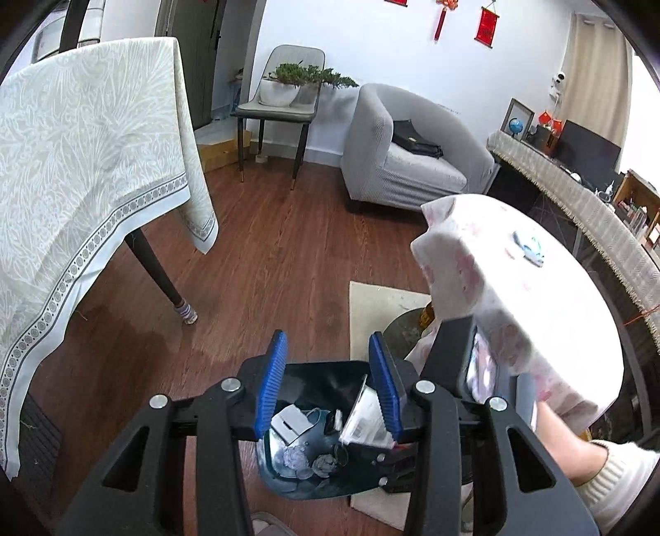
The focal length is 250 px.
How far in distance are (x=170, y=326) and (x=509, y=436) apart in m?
0.810

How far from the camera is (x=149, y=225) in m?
0.928

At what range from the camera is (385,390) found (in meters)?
0.080

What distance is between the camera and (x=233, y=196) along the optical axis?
3.910ft

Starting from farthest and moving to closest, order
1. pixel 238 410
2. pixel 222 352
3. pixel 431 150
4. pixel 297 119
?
1. pixel 431 150
2. pixel 297 119
3. pixel 222 352
4. pixel 238 410

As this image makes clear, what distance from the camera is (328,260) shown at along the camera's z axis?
98.6cm

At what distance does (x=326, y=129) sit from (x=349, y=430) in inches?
66.80

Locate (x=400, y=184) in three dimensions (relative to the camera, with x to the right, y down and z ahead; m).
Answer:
(0.332, -0.408, 1.083)

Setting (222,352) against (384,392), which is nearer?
(384,392)

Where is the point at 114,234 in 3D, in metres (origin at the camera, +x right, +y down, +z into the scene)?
(-0.292, -0.053, 0.251)

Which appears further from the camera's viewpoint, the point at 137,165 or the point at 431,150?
the point at 431,150

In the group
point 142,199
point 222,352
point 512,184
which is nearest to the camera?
point 142,199

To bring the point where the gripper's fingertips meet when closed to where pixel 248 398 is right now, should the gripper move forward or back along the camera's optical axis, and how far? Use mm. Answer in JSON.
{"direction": "back", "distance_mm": 57}

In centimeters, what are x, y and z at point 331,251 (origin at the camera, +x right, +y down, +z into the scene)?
(1.6, -8.8, 103.0)

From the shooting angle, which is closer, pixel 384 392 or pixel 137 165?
pixel 384 392

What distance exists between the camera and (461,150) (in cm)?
112.8

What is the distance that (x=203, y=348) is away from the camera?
24.98 inches

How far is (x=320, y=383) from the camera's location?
48.1 cm

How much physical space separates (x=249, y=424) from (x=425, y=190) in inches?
48.28

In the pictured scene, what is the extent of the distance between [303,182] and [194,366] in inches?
45.79

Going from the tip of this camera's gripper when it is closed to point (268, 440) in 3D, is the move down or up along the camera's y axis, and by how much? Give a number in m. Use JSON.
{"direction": "down", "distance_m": 0.357}

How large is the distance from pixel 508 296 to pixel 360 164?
0.989m

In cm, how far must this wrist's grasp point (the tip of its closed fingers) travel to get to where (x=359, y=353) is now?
64.1

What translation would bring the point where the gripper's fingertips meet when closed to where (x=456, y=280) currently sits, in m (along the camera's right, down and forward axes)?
(0.169, -0.025, 0.173)

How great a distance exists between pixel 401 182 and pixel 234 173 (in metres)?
0.956

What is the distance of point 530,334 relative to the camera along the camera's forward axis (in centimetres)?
19.6

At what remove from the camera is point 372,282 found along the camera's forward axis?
37.41 inches
